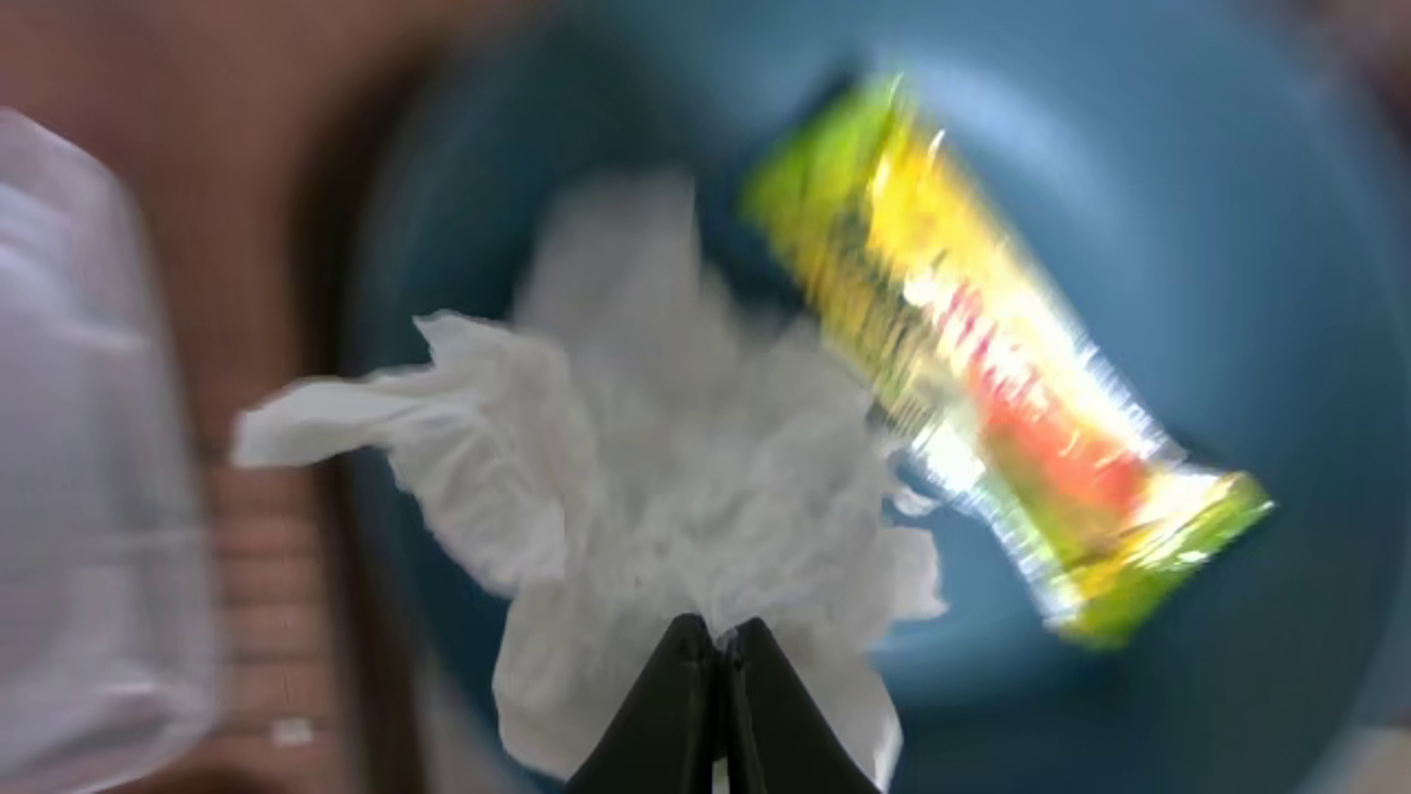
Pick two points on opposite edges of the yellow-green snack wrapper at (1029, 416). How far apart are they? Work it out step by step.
True size ≈ 13.8 cm
Endpoints: (785, 143), (1178, 582)
Size in the image = sqrt((1178 - 785)^2 + (582 - 143)^2) = 589 px
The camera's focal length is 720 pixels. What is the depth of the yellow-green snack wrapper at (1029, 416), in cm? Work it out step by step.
Distance from the camera = focal length * true size / size in the image = 720 * 13.8 / 589 = 16.9 cm
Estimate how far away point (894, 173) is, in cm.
16.3
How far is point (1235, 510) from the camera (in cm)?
16.7
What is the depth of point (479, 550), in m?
0.12
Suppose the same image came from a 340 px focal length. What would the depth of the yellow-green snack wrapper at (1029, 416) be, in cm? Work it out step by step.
Distance from the camera = focal length * true size / size in the image = 340 * 13.8 / 589 = 8.0 cm
